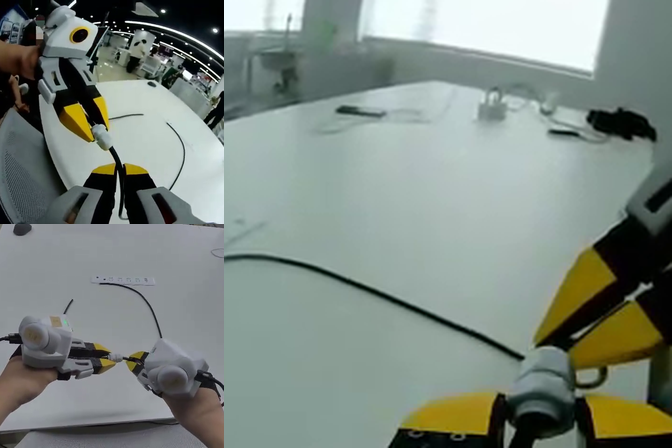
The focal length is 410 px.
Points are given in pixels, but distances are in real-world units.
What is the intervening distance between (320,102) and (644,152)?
48.23 inches

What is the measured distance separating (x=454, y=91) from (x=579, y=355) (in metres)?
1.972

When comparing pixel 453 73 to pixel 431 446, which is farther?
pixel 453 73

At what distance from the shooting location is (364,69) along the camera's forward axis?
6.311 ft

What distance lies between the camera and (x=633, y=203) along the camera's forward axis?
0.554 feet

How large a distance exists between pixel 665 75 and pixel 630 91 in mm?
230

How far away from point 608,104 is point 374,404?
229.4 cm

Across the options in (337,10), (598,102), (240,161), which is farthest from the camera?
(337,10)

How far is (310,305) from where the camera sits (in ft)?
1.494

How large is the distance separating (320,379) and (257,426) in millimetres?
82

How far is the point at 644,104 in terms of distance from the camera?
2.086m

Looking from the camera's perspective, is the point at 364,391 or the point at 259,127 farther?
the point at 259,127

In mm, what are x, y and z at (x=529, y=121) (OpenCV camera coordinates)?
(310, -402, 1526)

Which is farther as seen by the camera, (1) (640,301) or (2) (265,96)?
(2) (265,96)

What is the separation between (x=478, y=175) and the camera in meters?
0.901

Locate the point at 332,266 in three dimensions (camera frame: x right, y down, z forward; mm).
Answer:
(-158, 57, 530)

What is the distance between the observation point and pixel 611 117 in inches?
62.33

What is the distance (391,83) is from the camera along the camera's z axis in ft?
9.650

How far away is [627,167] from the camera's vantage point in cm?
111.8

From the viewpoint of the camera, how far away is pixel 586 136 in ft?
4.626

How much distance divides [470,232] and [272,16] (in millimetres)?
3821

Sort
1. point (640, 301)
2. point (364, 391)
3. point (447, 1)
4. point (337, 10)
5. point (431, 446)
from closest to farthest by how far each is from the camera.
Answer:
point (431, 446)
point (640, 301)
point (364, 391)
point (447, 1)
point (337, 10)

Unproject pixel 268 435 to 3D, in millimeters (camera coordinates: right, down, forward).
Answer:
(-164, 178, 293)
